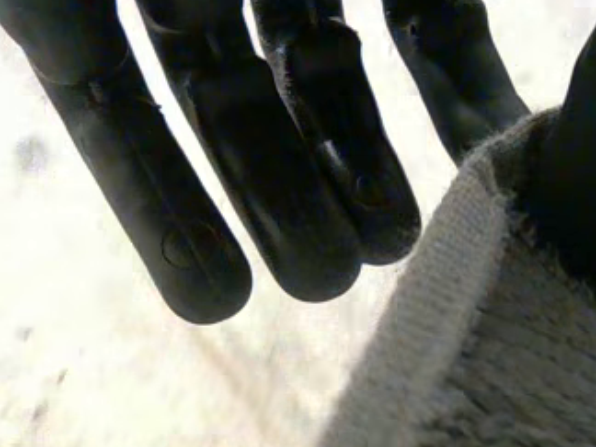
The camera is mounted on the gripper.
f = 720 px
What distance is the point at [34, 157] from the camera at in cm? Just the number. 88.3
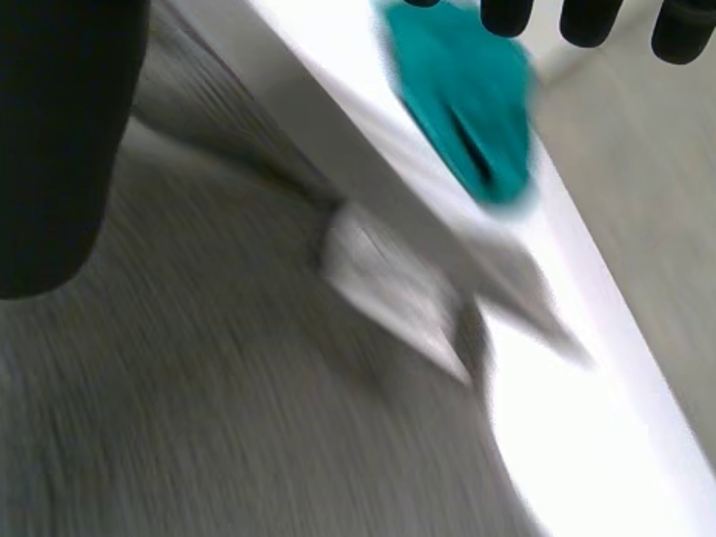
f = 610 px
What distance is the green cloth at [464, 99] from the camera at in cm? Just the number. 53.0
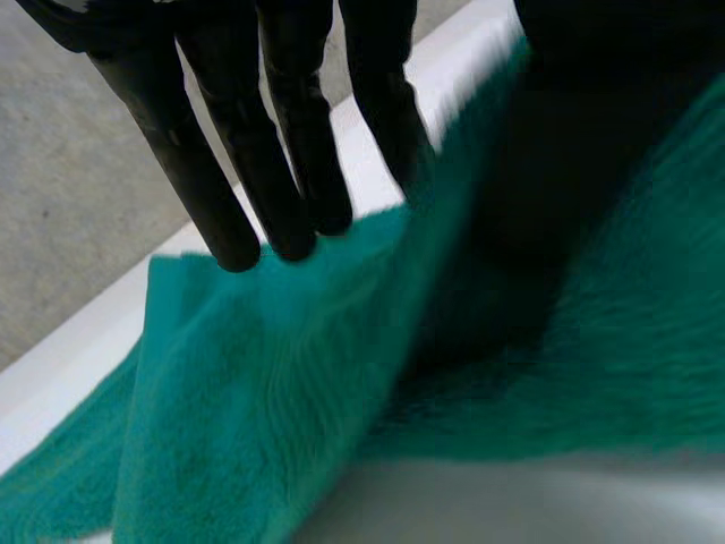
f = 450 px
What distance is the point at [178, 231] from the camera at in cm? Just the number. 54.4
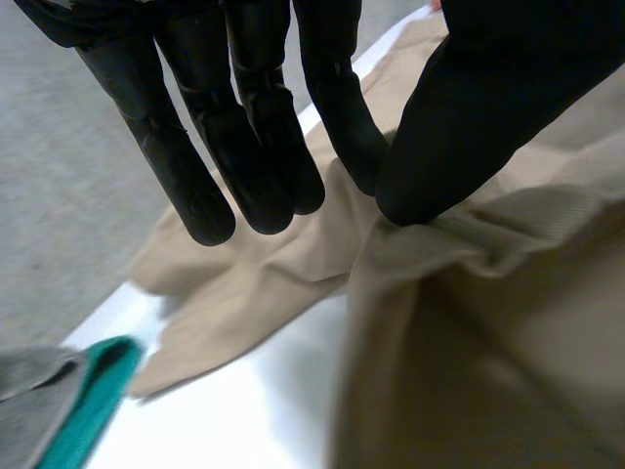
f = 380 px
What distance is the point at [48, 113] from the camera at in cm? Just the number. 53.7
